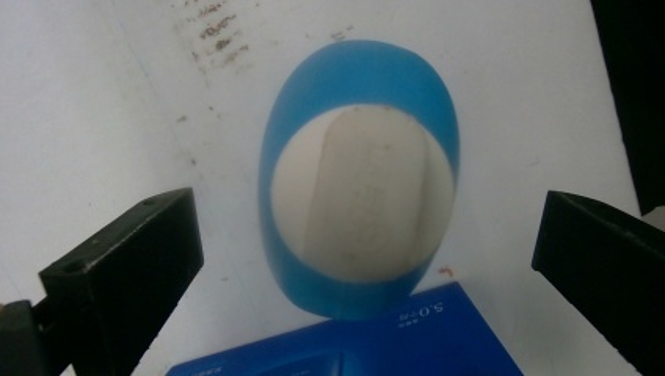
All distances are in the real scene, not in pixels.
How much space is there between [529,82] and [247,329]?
277mm

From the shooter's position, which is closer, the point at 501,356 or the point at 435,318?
the point at 501,356

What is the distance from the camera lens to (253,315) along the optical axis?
0.269m

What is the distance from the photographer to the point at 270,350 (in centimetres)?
25.2

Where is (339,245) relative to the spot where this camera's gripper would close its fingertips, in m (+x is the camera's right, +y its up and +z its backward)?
(-0.008, -0.002, 0.057)

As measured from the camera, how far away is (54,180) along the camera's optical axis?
258 mm

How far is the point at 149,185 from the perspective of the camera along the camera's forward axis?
0.835ft

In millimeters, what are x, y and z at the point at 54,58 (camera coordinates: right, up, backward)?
(-199, 93, -241)

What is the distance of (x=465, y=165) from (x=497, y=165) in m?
0.023

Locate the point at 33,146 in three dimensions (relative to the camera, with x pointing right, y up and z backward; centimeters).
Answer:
(-22.5, 3.2, -25.4)

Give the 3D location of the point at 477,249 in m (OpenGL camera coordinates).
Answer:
(0.107, -0.046, -0.251)

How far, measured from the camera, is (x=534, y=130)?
23.5 cm

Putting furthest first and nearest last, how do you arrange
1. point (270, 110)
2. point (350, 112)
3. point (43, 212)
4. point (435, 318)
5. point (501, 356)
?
1. point (43, 212)
2. point (270, 110)
3. point (435, 318)
4. point (501, 356)
5. point (350, 112)

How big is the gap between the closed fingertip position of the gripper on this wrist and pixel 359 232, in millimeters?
59

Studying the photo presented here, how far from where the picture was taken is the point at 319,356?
0.224 m

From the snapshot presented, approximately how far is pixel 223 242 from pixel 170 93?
115 millimetres

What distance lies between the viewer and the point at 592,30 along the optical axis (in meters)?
0.222

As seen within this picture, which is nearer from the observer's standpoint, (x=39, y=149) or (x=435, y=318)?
(x=435, y=318)

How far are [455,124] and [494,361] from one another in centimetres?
14.7

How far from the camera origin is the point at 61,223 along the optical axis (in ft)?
0.865

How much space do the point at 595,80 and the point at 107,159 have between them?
0.349 metres

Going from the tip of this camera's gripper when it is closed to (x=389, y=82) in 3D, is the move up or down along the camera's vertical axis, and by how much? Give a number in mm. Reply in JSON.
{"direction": "up", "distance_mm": 79}

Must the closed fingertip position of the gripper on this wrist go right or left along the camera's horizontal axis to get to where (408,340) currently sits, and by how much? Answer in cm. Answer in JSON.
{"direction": "right", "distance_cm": 3.7}

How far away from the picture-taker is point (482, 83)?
231mm

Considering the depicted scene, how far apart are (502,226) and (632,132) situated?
0.350 feet

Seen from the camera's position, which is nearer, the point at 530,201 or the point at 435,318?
the point at 435,318

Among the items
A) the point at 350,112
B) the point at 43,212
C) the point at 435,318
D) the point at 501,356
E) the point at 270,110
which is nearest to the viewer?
the point at 350,112
